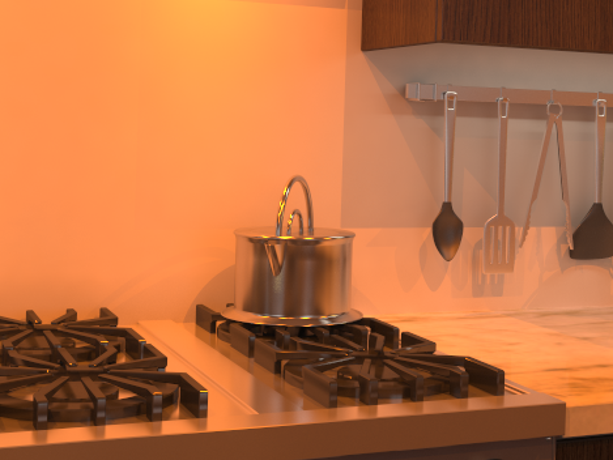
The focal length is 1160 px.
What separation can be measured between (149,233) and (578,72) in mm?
856

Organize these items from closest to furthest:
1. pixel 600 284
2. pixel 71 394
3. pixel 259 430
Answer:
pixel 259 430 < pixel 71 394 < pixel 600 284

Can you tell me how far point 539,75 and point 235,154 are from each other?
60 cm

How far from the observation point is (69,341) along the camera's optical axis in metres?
1.70

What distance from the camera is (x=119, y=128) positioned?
1852 mm

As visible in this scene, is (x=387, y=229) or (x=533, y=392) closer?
(x=533, y=392)

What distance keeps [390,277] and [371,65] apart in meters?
0.37

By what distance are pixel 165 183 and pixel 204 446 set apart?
73cm

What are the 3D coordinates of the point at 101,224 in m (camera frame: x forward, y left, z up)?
(1.86, 0.32, 0.01)

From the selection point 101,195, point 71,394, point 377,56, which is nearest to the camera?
point 71,394

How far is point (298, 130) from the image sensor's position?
1.96 m

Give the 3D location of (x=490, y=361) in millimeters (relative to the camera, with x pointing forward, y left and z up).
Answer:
(1653, -262, -185)

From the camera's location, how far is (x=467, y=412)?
1.34 m

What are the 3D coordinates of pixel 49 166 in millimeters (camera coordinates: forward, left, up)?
(1821, 397, 99)

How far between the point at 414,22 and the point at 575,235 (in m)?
0.58

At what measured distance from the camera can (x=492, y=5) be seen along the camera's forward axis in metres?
1.72

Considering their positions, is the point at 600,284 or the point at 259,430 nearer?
the point at 259,430

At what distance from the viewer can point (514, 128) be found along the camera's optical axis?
82.7 inches

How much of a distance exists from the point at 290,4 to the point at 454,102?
0.33 m

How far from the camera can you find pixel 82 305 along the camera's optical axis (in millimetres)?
1860

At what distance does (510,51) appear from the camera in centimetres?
208

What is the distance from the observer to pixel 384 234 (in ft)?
6.66

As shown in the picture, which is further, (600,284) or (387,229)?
(600,284)
